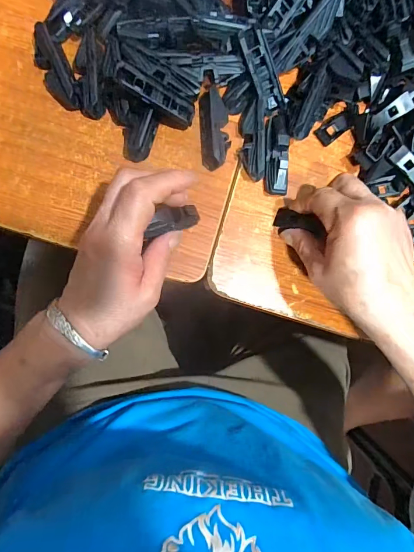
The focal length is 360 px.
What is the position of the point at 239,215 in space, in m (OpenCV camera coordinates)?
(0.030, -0.056, 0.329)

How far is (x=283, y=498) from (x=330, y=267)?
0.518ft

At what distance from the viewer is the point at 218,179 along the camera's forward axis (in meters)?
0.330

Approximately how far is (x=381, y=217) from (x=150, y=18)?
0.846 ft

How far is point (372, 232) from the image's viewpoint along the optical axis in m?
0.252

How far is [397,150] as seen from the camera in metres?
0.337

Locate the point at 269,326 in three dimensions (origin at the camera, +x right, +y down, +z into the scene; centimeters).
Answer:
(9.2, 7.5, 52.4)

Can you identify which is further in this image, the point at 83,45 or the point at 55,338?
the point at 83,45

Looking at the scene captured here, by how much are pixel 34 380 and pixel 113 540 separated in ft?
0.364

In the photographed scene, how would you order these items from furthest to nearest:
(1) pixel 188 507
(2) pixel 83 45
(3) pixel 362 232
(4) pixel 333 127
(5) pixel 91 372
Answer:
(5) pixel 91 372
(4) pixel 333 127
(2) pixel 83 45
(3) pixel 362 232
(1) pixel 188 507

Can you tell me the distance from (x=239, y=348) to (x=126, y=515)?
32.9 centimetres

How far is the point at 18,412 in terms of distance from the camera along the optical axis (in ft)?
0.792

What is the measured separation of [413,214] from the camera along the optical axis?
34.2 centimetres

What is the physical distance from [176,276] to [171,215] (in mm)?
56

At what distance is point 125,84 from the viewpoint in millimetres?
283

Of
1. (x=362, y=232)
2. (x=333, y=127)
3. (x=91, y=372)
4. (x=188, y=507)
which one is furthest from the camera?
(x=91, y=372)

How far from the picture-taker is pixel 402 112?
1.126 feet

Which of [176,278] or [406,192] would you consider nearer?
[176,278]

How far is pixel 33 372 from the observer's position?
244 mm

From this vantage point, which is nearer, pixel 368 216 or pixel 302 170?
pixel 368 216

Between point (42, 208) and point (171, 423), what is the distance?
0.226 metres

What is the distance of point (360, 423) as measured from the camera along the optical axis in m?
0.813

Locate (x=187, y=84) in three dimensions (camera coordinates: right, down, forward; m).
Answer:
(-0.017, -0.168, 0.311)
